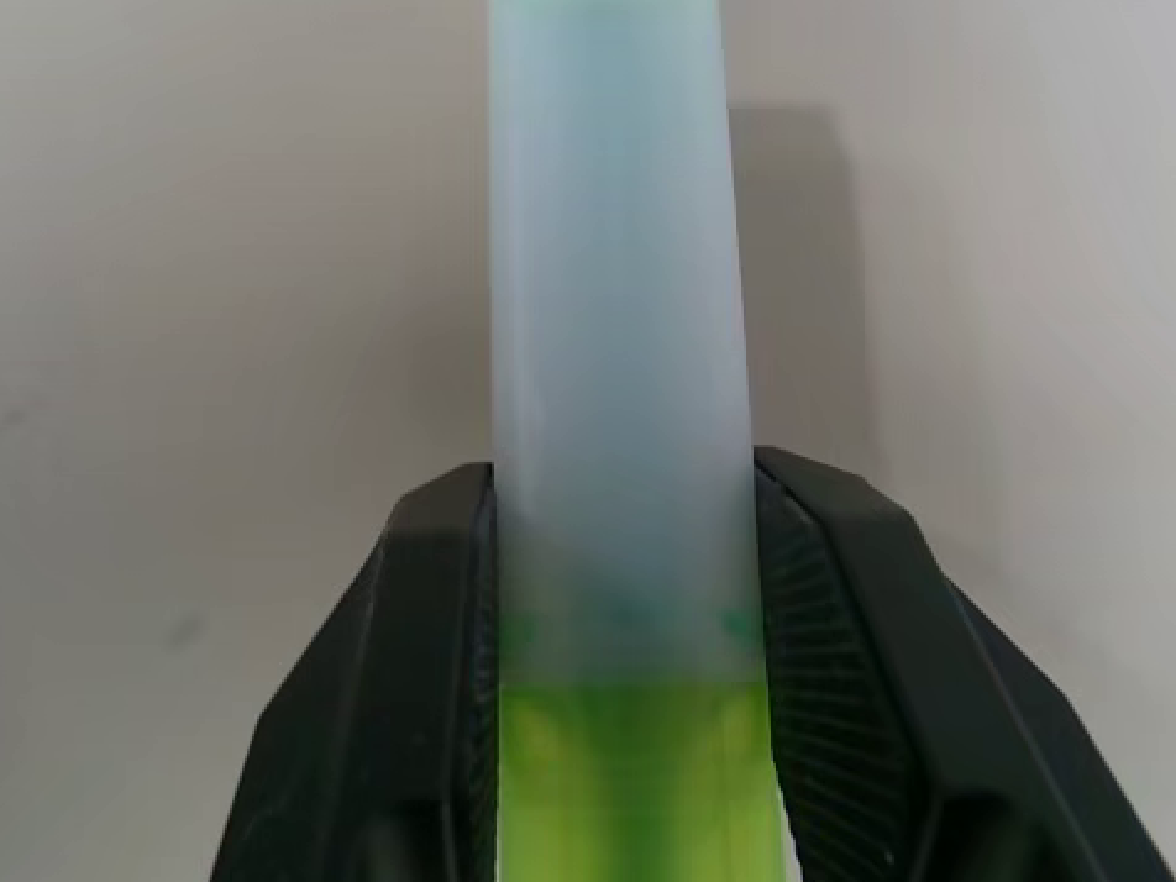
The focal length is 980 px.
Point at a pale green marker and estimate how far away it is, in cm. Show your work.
Pixel: (638, 801)
Edges: (496, 466), (748, 462)
Apparent span = sqrt((748 - 496)^2 + (466 - 462)^2) = 252 px
Physical span: about 2.2 cm
Depth = focal length * physical span / apparent span = 980 * 2.2 / 252 = 8.6 cm
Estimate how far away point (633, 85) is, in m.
0.09
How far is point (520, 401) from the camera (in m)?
0.09
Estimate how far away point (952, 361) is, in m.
0.13
